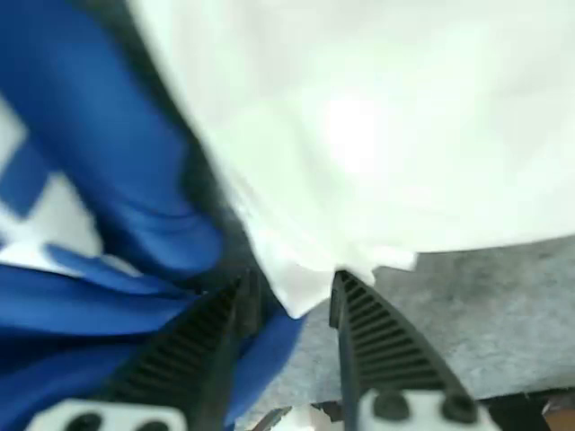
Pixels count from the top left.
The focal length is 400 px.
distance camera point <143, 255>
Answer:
120 mm
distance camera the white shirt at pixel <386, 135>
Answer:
124 mm
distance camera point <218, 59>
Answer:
105 mm
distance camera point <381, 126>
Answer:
123 mm
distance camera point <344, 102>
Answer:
118 mm
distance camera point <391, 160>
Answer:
127 mm
